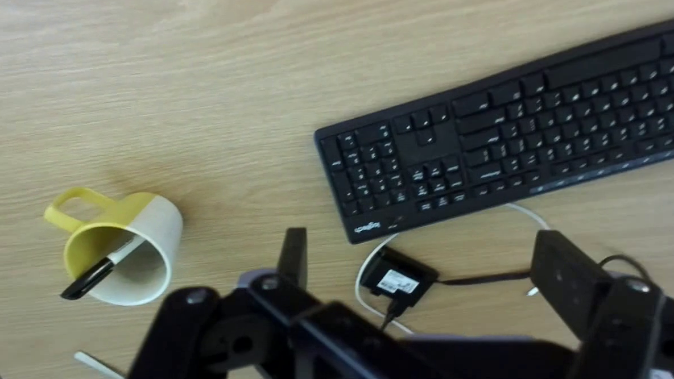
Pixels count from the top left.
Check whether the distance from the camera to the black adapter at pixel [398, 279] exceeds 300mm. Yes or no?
Yes.
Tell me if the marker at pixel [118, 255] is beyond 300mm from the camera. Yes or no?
Yes.
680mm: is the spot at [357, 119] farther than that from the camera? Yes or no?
No.
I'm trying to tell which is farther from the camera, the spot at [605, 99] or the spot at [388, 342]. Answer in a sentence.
Of the spot at [605, 99] and the spot at [388, 342], the camera is farther from the spot at [605, 99].
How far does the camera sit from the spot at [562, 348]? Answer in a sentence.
In this image, the depth of the spot at [562, 348] is roughly 91mm.
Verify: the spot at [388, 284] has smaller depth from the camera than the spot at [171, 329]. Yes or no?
No.
